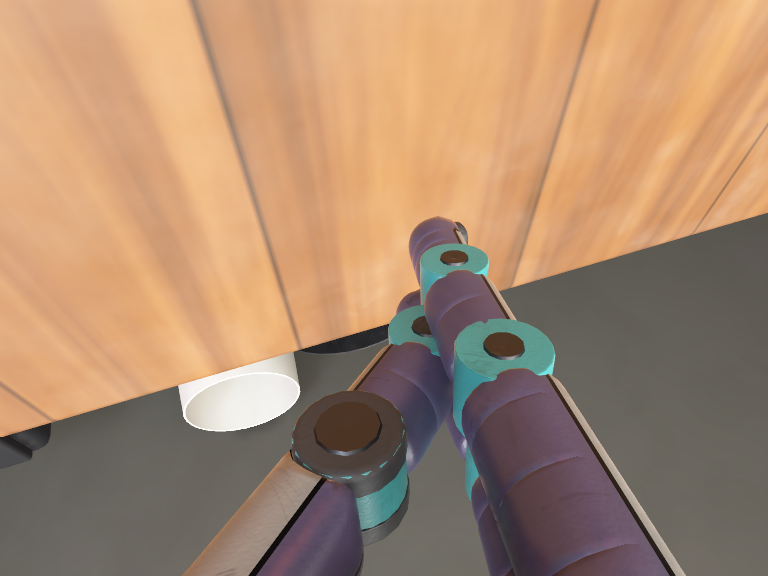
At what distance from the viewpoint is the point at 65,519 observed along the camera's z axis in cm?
142.2

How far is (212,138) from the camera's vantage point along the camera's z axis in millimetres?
179

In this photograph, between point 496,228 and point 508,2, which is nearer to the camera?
point 508,2

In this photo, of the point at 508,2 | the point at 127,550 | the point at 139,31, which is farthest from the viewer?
the point at 127,550

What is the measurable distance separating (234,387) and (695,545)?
1394 mm

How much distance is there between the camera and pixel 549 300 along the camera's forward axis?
183.7 centimetres

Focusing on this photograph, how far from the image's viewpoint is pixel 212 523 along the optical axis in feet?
4.617

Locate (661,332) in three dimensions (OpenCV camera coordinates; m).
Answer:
(0.963, 0.154, 1.746)

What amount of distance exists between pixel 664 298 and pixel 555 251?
5.827ft

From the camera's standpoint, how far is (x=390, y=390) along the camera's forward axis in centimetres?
8.1

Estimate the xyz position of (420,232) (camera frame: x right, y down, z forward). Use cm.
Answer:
(0.8, -1.3, 11.4)

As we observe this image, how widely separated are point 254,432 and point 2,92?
5.026 ft

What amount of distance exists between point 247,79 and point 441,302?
0.118 metres

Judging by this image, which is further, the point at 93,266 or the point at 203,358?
the point at 203,358

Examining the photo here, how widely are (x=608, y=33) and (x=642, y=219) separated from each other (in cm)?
14.9

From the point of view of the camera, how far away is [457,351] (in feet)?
0.246

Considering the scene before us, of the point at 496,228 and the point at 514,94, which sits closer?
the point at 514,94

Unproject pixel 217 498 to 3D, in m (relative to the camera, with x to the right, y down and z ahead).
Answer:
(-0.479, 0.606, 1.447)

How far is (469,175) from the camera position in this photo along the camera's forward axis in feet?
0.770

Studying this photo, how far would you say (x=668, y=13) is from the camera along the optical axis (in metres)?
0.200

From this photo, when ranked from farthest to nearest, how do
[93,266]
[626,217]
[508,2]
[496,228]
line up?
[626,217] > [496,228] > [93,266] > [508,2]

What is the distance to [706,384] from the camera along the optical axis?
1.626m

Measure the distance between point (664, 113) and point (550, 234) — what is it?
0.083 meters
